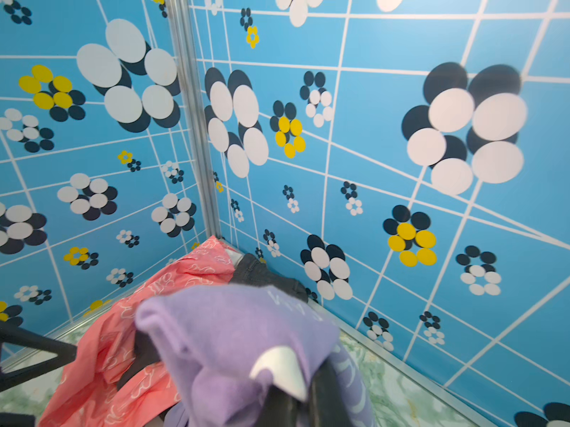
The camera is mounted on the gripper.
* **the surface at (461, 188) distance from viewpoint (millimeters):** 354
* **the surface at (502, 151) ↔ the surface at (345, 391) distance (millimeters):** 379
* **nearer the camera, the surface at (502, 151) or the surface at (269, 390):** surface at (269, 390)
